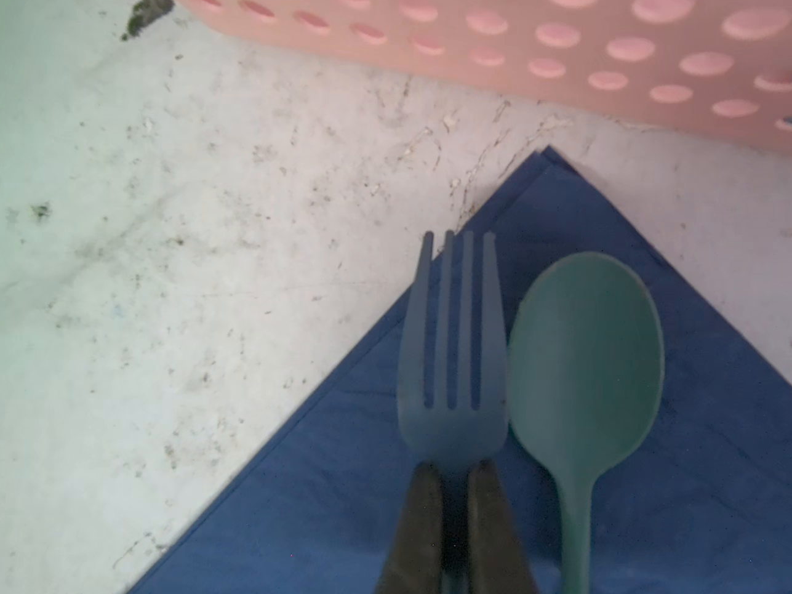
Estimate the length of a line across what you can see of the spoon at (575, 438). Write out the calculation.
True size ≈ 3.1 cm
Edge pixels: (516, 436), (641, 442)
Size in pixels = √((641 − 516)² + (442 − 436)²) = 125 px
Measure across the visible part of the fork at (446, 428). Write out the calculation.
True size ≈ 2.2 cm
Edge pixels: (399, 429), (507, 427)
Size in pixels = √((507 − 399)² + (429 − 427)²) = 108 px
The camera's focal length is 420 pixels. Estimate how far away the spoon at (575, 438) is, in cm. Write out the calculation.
Depth = focal length × true size ÷ size in pixels = 420 × 3.1 ÷ 125 = 10.4 cm
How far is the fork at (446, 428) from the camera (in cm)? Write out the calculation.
Depth = focal length × true size ÷ size in pixels = 420 × 2.2 ÷ 108 = 8.6 cm
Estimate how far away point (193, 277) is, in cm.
12.7
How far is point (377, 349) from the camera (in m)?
0.12
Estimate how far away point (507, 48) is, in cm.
9.5
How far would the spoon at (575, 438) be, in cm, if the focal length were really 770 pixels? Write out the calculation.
Depth = focal length × true size ÷ size in pixels = 770 × 3.1 ÷ 125 = 19.1 cm
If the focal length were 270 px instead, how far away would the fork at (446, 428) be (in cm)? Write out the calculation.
Depth = focal length × true size ÷ size in pixels = 270 × 2.2 ÷ 108 = 5.5 cm
